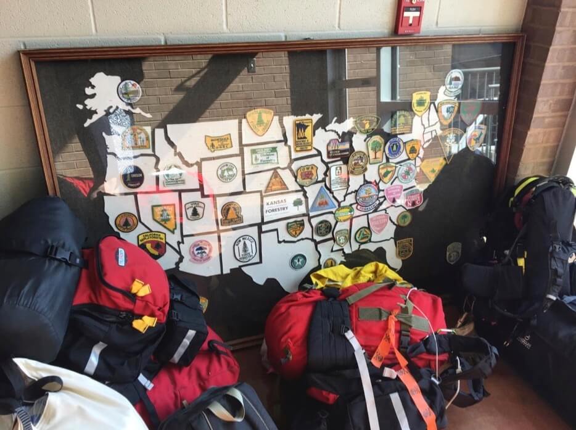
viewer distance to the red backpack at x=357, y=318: 7.0 feet.
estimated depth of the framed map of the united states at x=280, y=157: 7.3 feet.
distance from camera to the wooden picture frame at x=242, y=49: 6.7 feet.
